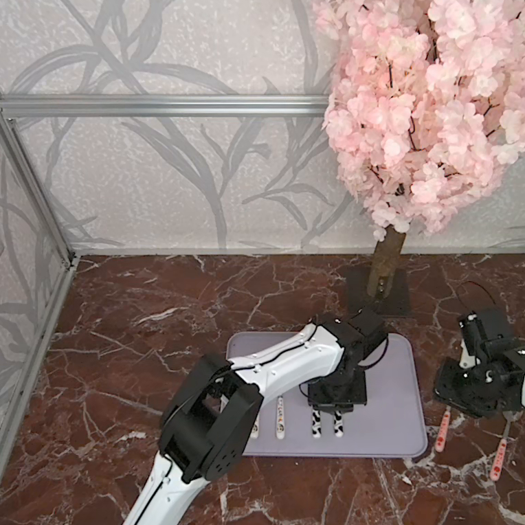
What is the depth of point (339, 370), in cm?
73.5
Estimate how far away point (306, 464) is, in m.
0.900
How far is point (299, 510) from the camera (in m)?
0.851
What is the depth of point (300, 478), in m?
0.885
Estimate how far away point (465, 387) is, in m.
0.756
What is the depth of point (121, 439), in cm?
92.9
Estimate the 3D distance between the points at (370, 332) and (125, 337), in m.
0.551
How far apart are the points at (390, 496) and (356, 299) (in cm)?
43.5
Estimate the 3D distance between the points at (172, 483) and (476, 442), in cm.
58.2
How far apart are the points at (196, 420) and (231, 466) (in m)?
0.071
